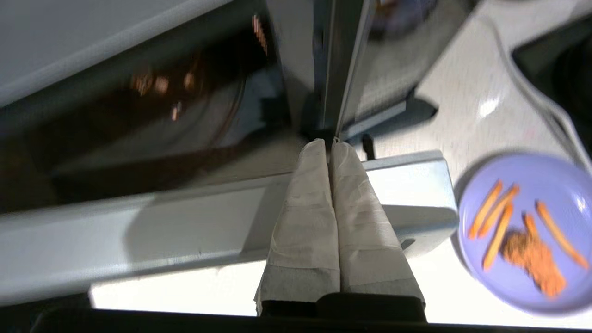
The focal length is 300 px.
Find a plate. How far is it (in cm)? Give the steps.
Location: (553, 183)
Endpoints: (525, 154), (525, 309)
Apparent size = 309 - 154 = 155 px
Physical size ≈ 17.9 cm
Depth = focal length * physical size / apparent size = 300 * 17.9 / 155 = 34.6 cm
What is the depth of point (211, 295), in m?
0.379
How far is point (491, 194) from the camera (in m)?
0.354
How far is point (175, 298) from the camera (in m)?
0.381
